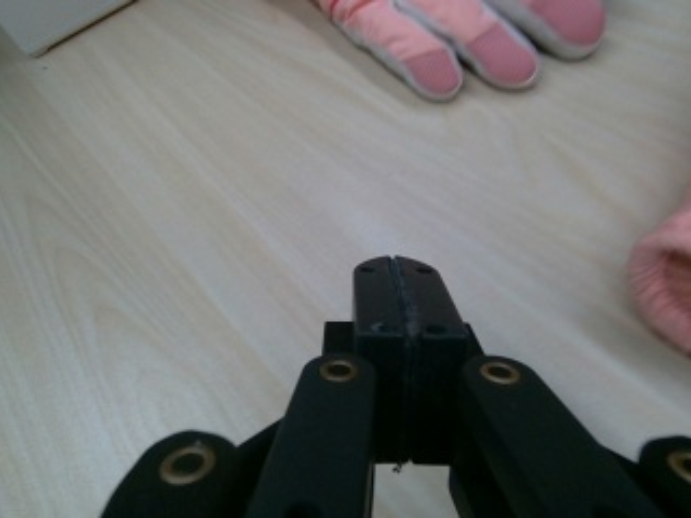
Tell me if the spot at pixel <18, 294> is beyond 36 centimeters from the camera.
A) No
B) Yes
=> A
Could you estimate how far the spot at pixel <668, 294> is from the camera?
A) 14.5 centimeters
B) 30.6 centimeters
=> A
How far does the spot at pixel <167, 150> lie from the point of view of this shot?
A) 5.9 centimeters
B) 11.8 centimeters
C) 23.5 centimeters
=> C
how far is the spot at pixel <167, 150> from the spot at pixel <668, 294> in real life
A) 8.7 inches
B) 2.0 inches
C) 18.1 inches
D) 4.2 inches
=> A
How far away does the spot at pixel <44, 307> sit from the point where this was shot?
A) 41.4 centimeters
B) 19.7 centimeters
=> B
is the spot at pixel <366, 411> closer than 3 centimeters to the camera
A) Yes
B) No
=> B
